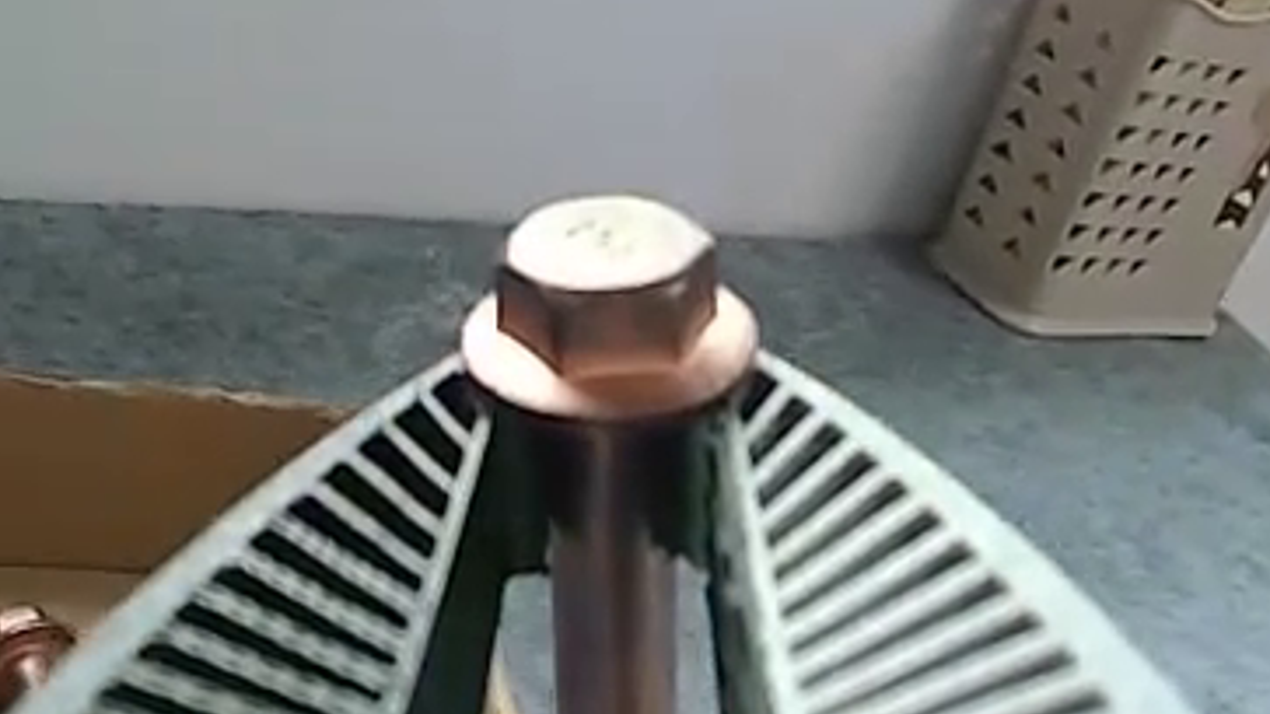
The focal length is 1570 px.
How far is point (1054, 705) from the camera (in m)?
0.086
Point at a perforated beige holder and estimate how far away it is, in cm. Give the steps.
Location: (1149, 127)
Endpoints: (1072, 331), (1206, 0)
Size in the image = sqrt((1206 - 1072)^2 + (331 - 0)^2) = 357 px
True size: about 15.8 cm
Depth = focal length * true size / size in the image = 1570 * 15.8 / 357 = 69.5 cm
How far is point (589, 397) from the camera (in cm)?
11.5
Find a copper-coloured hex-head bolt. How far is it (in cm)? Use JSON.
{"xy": [22, 645], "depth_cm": 30.9}
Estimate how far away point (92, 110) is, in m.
0.490
